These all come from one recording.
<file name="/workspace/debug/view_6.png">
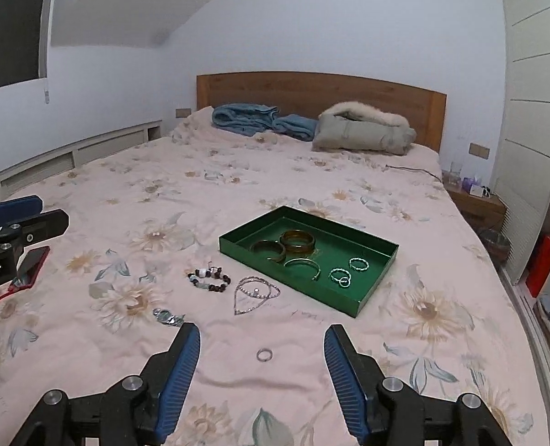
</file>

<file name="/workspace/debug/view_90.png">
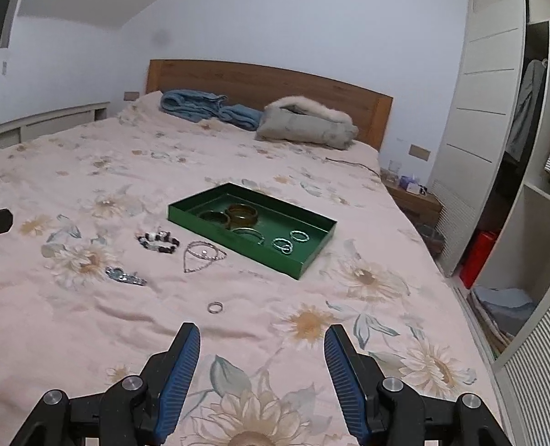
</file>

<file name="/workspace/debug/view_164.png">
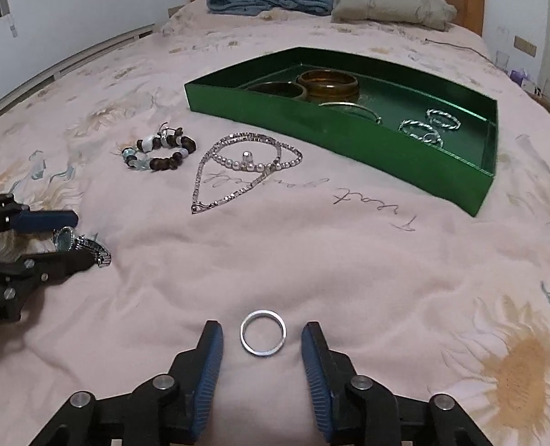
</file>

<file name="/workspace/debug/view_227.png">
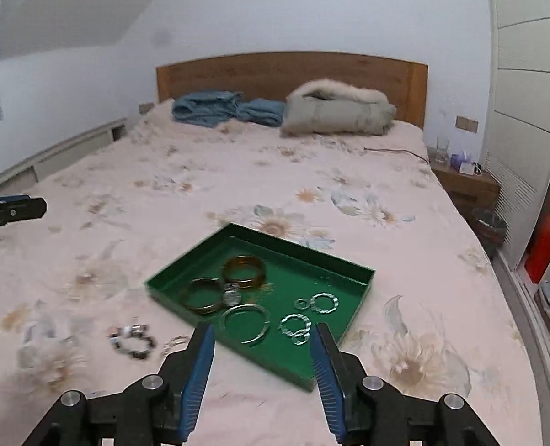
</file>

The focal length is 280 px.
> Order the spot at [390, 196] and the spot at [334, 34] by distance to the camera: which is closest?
The spot at [390, 196].
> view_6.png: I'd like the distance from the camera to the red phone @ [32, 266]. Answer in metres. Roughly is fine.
About 0.46 m.
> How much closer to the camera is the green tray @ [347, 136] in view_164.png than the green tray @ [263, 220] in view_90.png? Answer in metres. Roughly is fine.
0.45 m.
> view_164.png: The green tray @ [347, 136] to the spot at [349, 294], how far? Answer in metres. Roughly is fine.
About 0.12 m.
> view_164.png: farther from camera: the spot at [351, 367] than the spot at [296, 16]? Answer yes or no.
No.
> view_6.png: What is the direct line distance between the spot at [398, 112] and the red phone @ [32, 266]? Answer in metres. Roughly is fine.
About 2.02 m.
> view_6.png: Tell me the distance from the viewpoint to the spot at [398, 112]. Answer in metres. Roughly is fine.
About 1.67 m.
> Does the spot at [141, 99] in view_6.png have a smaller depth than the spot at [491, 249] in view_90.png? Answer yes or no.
No.
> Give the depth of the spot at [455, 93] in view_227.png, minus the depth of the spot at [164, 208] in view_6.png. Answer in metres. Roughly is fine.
0.66 m.
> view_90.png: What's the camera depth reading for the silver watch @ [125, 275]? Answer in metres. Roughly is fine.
About 0.38 m.
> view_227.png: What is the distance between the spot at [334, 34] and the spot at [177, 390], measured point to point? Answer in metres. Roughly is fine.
About 1.90 m.
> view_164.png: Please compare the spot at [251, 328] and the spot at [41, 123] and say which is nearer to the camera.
The spot at [251, 328].
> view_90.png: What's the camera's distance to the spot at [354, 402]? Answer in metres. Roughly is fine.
About 0.07 m.
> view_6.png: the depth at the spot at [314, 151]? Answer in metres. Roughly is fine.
About 1.50 m.
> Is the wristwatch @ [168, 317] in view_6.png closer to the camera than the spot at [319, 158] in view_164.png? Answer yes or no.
No.
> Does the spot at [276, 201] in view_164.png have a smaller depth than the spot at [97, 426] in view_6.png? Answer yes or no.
No.
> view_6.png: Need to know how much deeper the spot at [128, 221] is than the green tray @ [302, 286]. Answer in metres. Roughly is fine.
About 0.22 m.
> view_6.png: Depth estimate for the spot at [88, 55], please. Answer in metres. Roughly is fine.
About 1.44 m.
